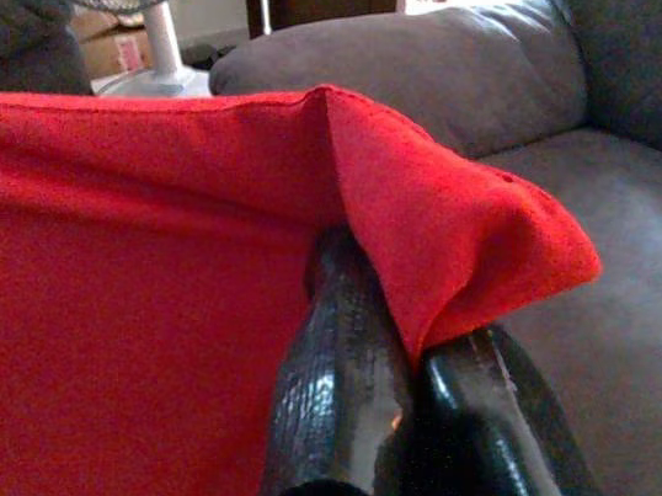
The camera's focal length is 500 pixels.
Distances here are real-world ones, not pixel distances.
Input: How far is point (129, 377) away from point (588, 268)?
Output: 99 mm
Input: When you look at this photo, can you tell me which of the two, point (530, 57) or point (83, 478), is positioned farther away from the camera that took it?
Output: point (530, 57)
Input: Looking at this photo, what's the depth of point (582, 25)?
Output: 781 mm
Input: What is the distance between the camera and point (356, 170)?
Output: 75 mm
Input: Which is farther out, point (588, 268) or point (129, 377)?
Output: point (129, 377)
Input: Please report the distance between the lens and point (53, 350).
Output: 117 mm
